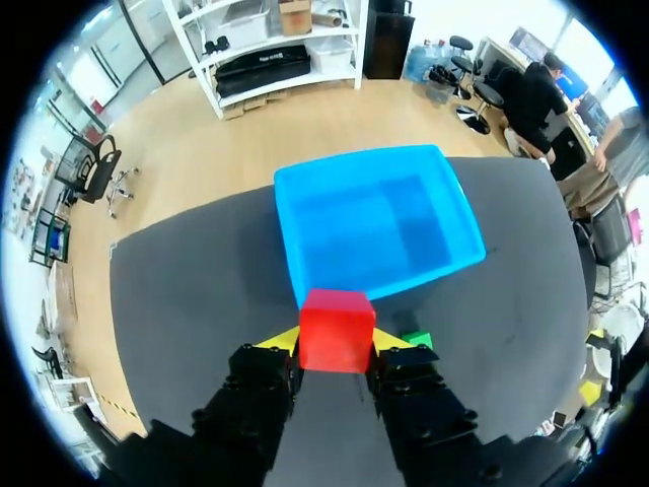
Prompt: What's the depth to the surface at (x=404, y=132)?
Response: 120.7 centimetres from the camera.

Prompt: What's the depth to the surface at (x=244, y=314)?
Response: 26.5 centimetres from the camera.

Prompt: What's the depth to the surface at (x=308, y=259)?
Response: 27.5 centimetres from the camera.

